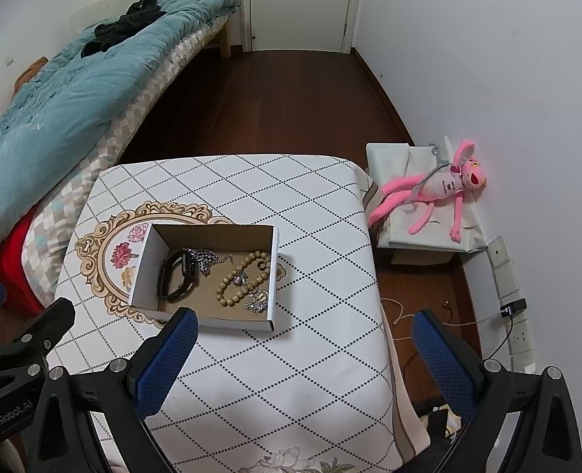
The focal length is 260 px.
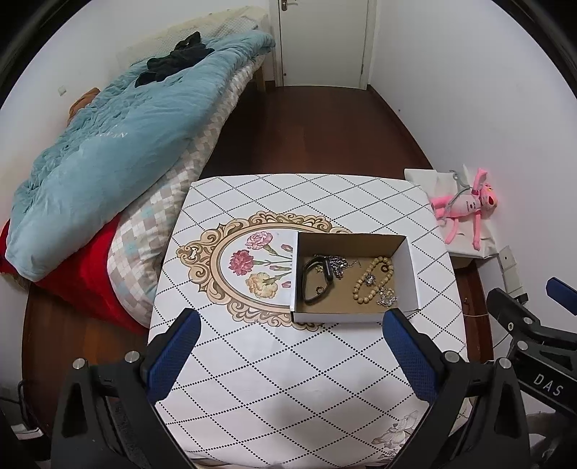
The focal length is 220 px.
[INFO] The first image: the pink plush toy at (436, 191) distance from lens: 71.3cm
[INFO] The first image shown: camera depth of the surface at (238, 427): 25.7cm
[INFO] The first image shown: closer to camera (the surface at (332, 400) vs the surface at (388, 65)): the surface at (332, 400)
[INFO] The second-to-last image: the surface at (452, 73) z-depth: 67.1cm
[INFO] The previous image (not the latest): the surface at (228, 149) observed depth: 114.0cm
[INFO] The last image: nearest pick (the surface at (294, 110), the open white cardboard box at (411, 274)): the open white cardboard box at (411, 274)
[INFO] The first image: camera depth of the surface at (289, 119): 126.5cm
